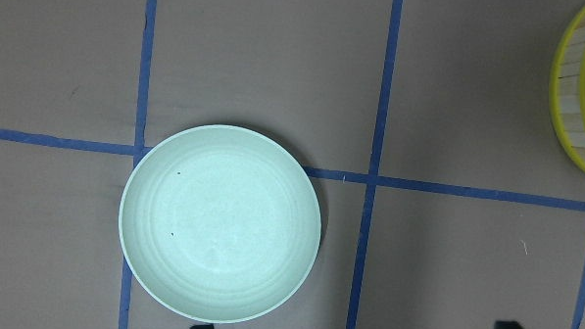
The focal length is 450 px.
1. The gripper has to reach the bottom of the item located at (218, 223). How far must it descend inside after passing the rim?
2.3 cm
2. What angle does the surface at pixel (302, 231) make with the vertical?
63 degrees
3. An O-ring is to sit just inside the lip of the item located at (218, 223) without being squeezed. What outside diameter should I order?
19.3 cm
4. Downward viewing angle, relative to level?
84 degrees
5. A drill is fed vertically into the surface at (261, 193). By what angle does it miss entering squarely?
1 degree
